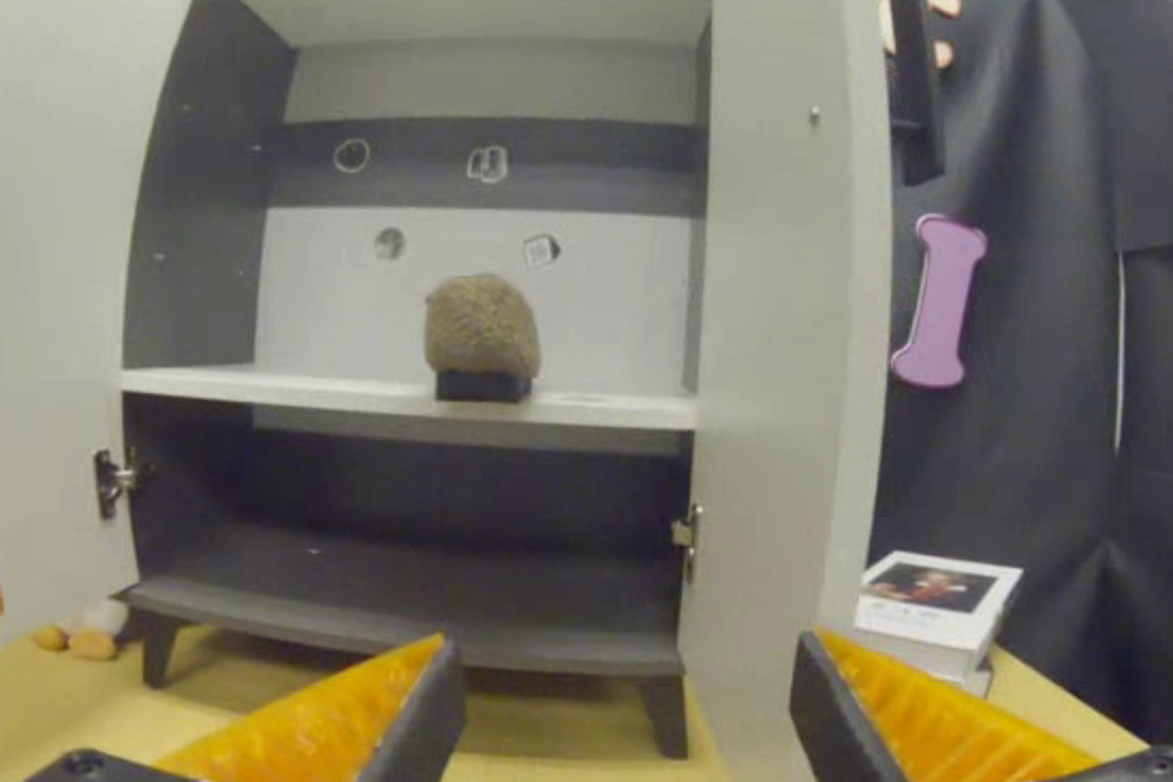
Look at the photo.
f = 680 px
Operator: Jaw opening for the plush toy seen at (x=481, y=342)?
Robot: About 0.070 metres.
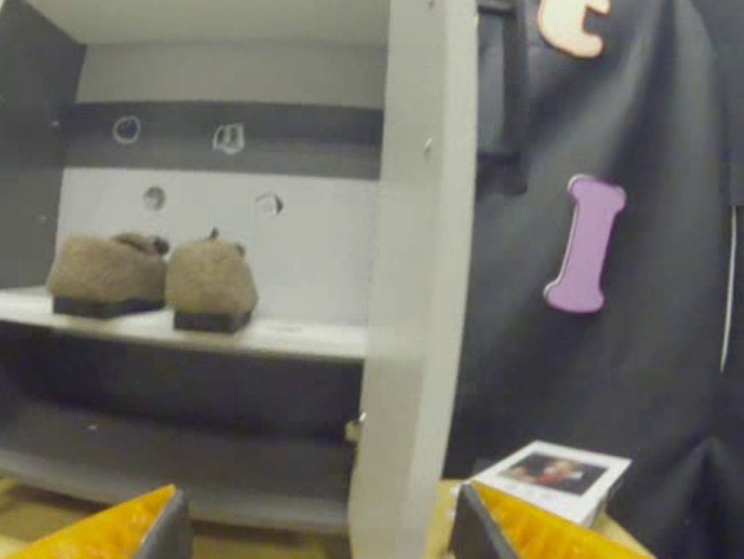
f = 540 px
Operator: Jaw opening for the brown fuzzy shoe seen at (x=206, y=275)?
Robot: About 0.079 metres.
